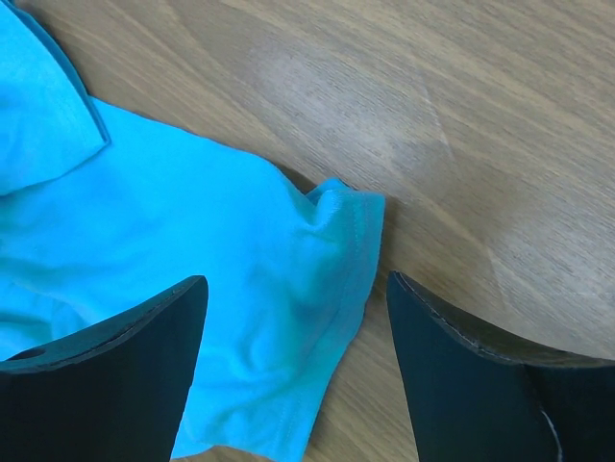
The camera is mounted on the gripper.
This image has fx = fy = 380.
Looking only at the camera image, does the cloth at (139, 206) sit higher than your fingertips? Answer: Yes.
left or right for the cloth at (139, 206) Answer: Left.
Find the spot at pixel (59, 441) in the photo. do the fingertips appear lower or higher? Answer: Higher.
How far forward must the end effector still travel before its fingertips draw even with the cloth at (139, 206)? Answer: 3.1 inches.
